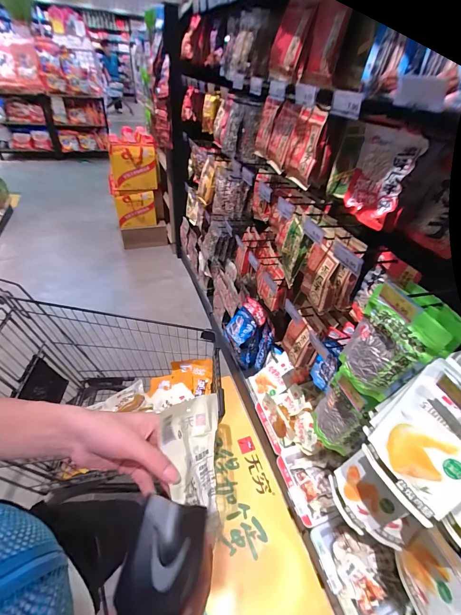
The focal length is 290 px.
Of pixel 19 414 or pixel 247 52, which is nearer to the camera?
pixel 19 414

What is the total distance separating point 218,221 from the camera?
1737mm

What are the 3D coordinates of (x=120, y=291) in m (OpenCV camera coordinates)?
(-0.775, -0.115, 2.011)

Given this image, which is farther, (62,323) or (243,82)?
(243,82)

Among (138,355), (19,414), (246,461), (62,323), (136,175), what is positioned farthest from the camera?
(136,175)

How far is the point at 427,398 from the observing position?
562 millimetres

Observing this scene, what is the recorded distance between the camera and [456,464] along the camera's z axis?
0.504 metres

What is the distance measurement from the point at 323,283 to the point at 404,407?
389mm

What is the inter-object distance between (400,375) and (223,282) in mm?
1297

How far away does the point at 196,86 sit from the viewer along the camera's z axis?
5.031 feet

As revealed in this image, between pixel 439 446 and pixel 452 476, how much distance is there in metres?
0.050

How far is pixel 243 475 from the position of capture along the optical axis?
123.7 centimetres

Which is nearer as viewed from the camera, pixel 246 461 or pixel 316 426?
pixel 316 426

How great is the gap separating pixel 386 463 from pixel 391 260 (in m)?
0.488

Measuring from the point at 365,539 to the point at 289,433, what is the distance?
388mm

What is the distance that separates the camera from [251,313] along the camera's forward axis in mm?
1557

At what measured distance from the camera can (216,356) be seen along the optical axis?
34.95 inches

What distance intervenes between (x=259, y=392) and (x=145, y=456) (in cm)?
112.0

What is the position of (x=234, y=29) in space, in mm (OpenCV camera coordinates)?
(17, -1304, 1339)

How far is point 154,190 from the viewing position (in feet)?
7.425

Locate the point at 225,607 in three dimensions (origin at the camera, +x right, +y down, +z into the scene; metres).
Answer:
(-0.015, 1.000, 0.954)

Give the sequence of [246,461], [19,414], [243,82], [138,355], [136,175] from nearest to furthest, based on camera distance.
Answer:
[19,414] → [138,355] → [243,82] → [246,461] → [136,175]

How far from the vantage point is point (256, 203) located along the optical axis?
4.317 feet
